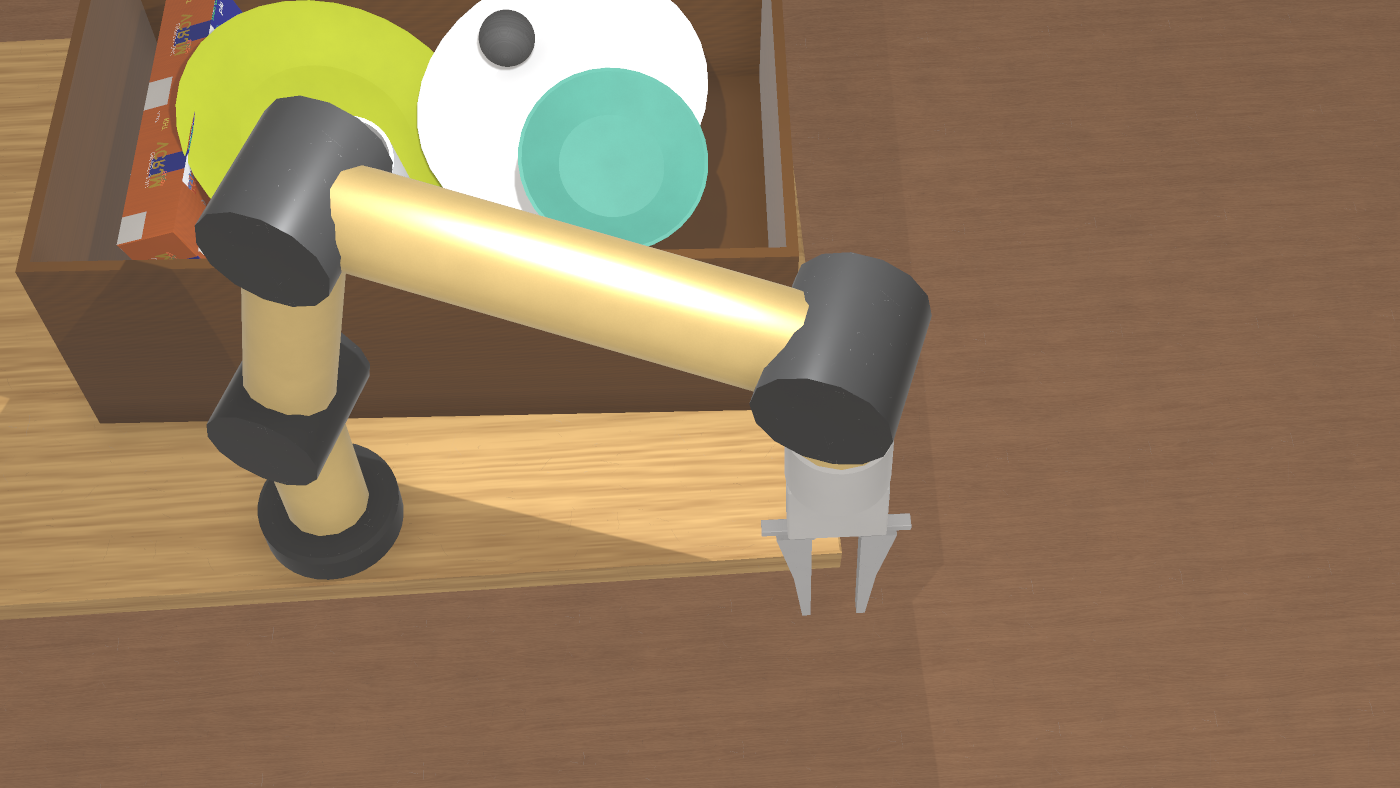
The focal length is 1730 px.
Say which is nearer to the lens: the spot at (327, 605) or the ball located at (506, 38). -> The ball located at (506, 38)
Where along the depth axis is the plate located at (614, 155), counting from the camera? A rough figure will do. -> 1.4 meters
Please compute the straight-line distance between the spot at (1197, 452) and the ball located at (506, 38). A rough figure will do. -> 1.5 meters
Distance of the spot at (501, 565) from the lens? A rough figure will do. -> 1.4 meters
distance camera the spot at (622, 316)
A rough figure will do. -> 1.0 meters
